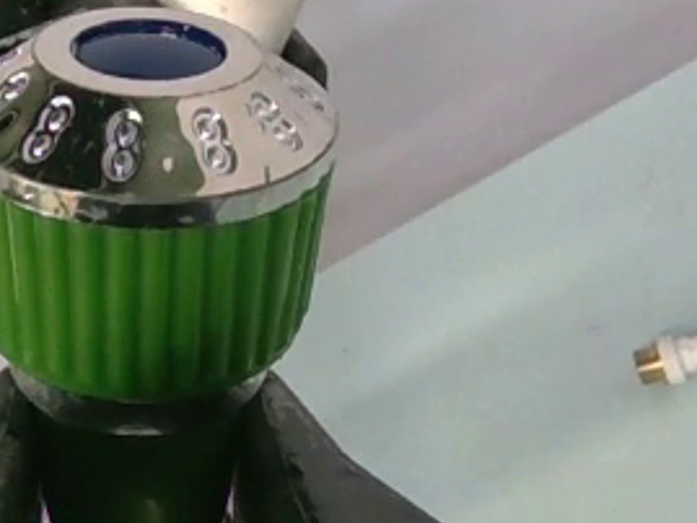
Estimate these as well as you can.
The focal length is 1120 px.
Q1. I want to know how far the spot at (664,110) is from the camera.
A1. I'd estimate 32.1 in.

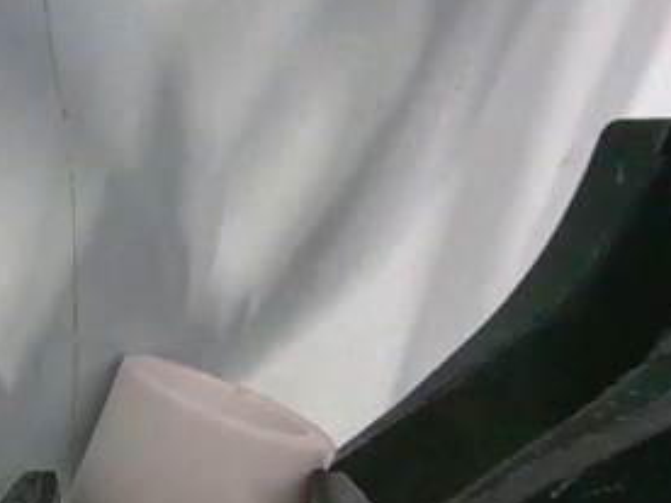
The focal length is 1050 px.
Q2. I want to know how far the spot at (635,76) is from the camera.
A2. I'd estimate 13.8 in.

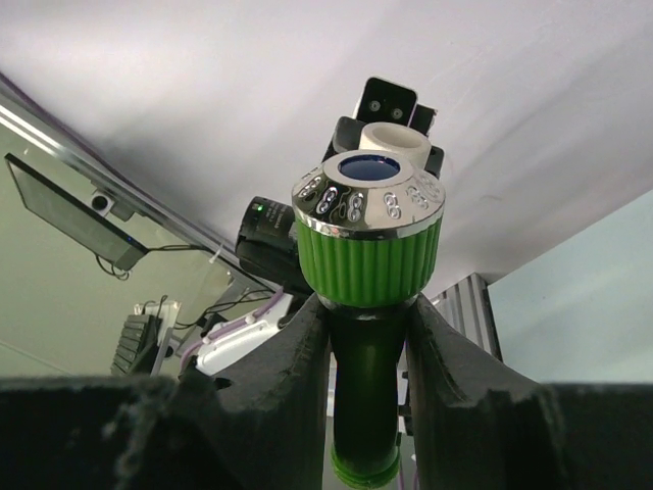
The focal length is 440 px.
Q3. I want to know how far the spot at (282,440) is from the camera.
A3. I'd estimate 2.7 in.

